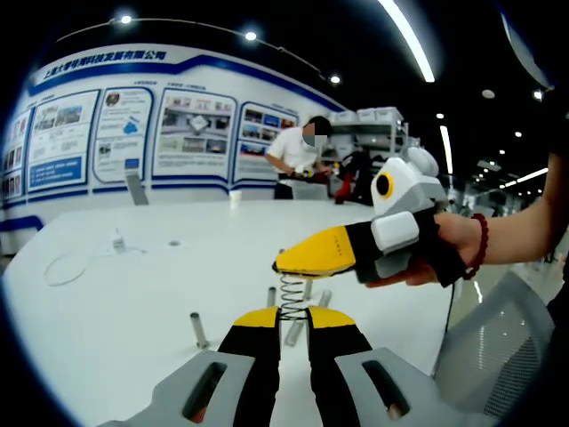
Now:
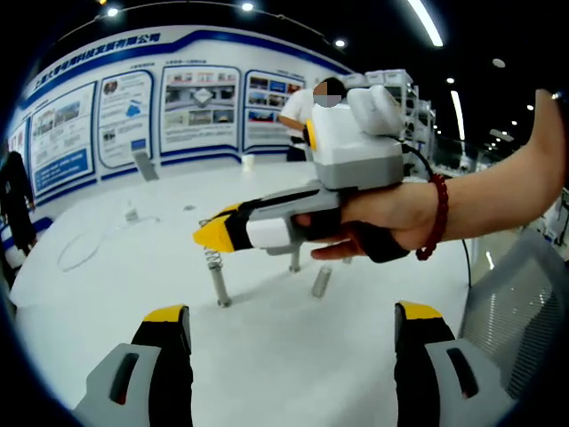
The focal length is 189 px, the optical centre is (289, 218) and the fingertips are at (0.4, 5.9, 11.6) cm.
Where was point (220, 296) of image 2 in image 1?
[198, 339]
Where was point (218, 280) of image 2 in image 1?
[197, 325]
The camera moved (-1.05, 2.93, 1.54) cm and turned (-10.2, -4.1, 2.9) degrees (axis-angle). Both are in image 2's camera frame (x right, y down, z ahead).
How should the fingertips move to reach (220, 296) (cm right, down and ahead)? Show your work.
Match in image 1: (198, 339)
Lens distortion: too large to triangulate
Depth by eye ~ 18.9 cm
Right of the camera ~ -7.7 cm
Down from the camera ~ 8.8 cm
Offset = (right, down, depth) - fingertips = (-7.7, 8.8, 18.9) - (0.4, 5.9, 11.6) = (-8.1, 2.9, 7.3) cm
Between the fingers? no
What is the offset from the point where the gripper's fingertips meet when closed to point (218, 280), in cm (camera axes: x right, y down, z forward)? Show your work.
Match in image 1: (197, 325)
Lens distortion: too large to triangulate
Depth by eye ~ 18.0 cm
Right of the camera ~ -7.4 cm
Down from the camera ~ 6.5 cm
Offset = (right, down, depth) - fingertips = (-7.4, 6.5, 18.0) - (0.4, 5.9, 11.6) = (-7.8, 0.6, 6.4) cm
Between the fingers? no
